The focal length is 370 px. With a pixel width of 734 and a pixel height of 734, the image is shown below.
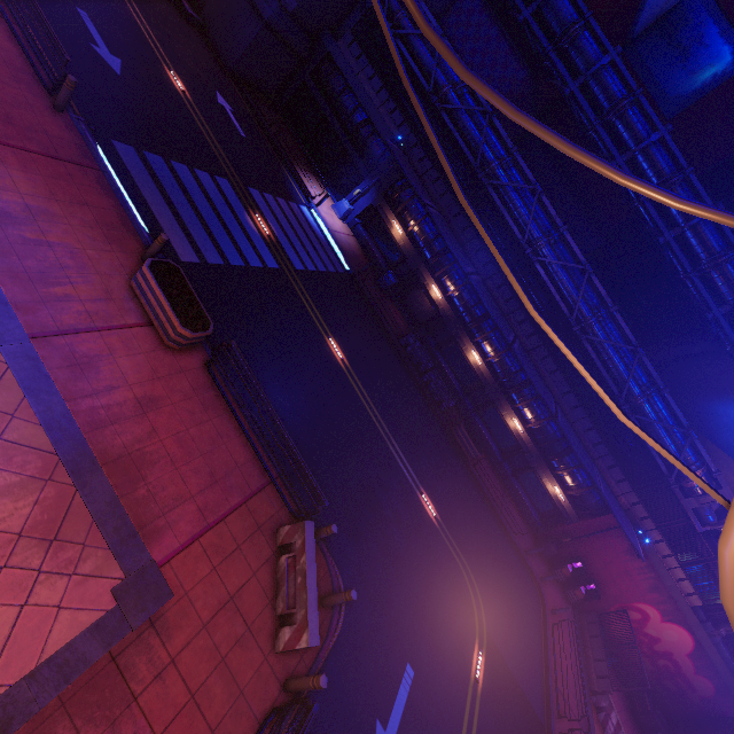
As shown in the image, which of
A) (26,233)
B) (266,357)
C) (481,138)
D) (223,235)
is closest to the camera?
(26,233)

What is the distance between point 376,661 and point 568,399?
60.0 feet

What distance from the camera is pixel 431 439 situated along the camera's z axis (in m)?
19.7

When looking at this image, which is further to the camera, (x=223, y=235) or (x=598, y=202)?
(x=598, y=202)

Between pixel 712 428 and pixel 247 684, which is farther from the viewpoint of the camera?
pixel 712 428

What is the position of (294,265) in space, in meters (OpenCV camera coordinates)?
(-3.40, -4.73, 17.11)

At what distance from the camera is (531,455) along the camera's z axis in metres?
23.8

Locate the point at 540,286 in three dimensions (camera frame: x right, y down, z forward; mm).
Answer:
(11163, -5195, 23578)

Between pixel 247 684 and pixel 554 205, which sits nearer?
pixel 247 684

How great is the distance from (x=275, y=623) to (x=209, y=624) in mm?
1600

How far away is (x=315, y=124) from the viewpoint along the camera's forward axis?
83.6 feet

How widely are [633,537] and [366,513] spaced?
1597 cm

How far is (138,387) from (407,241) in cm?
1979

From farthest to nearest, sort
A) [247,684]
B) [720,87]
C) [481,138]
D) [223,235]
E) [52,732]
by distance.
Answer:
[720,87] → [481,138] → [223,235] → [247,684] → [52,732]

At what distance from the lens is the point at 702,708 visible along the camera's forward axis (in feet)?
74.4

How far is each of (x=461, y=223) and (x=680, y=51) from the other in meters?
21.4

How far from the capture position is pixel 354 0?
75.5ft

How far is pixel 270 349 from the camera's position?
41.9 ft

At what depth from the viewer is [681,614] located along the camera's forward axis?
22078 millimetres

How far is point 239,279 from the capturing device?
43.7 ft

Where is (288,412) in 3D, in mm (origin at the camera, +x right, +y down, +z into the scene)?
(-2559, 1475, 11953)

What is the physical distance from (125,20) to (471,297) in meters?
21.7

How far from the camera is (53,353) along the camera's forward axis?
283 inches
